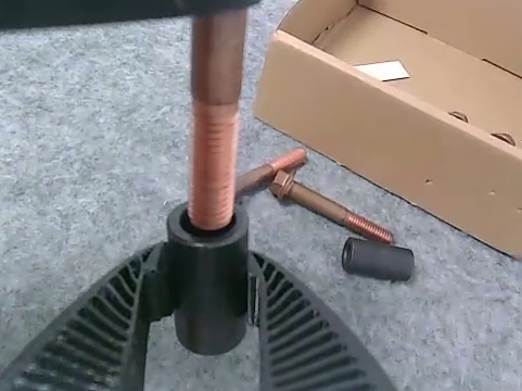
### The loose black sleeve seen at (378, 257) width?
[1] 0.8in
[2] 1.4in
1

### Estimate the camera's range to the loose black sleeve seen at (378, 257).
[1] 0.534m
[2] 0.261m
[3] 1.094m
2

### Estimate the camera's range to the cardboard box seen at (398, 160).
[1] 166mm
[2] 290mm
2

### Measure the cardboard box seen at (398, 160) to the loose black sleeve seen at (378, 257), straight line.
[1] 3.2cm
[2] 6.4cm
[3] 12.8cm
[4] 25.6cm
2

